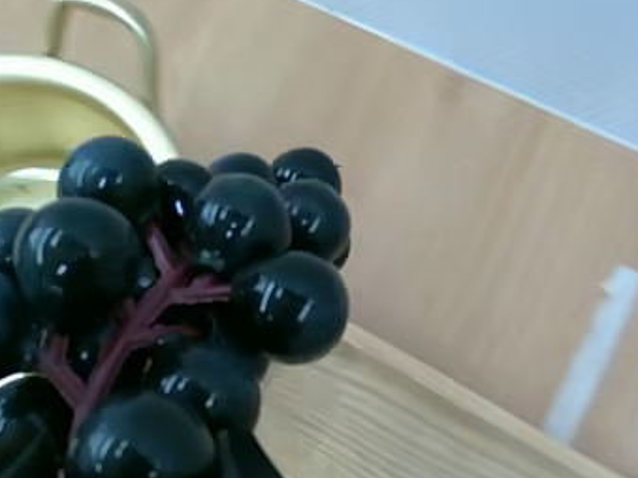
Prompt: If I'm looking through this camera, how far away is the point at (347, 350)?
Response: 322 millimeters

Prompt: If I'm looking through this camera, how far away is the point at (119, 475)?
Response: 98 millimeters

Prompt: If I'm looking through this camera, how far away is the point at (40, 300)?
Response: 119 millimeters

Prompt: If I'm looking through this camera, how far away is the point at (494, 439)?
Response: 311 millimeters

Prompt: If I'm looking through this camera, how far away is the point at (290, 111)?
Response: 374 millimeters

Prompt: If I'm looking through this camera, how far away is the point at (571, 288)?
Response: 347 millimeters

